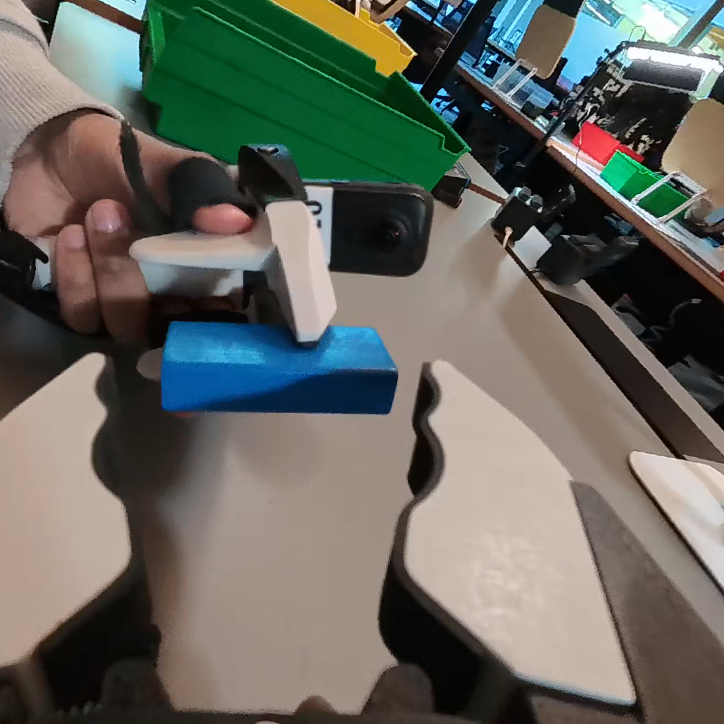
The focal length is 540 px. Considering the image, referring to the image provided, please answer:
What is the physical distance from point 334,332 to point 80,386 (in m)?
0.07

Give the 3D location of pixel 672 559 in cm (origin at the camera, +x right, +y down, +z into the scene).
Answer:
(21.0, 14.0, 41.0)

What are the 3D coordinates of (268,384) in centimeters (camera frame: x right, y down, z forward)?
(-2.5, 0.6, 13.5)

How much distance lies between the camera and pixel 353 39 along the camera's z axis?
84.8 centimetres

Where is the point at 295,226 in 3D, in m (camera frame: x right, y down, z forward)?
(-0.022, -0.041, 0.166)

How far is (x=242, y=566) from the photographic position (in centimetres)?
20.7

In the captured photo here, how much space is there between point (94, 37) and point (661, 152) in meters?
3.03

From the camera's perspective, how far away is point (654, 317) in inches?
79.92

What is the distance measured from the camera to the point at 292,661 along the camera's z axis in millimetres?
192

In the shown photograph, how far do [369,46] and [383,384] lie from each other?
0.87 meters

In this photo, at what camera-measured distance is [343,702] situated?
0.19m

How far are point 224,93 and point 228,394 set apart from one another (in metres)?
0.39

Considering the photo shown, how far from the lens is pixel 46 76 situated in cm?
23.3

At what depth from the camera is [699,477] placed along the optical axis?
1.768 ft

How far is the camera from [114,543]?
0.07 m

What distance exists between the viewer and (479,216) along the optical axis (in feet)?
2.73
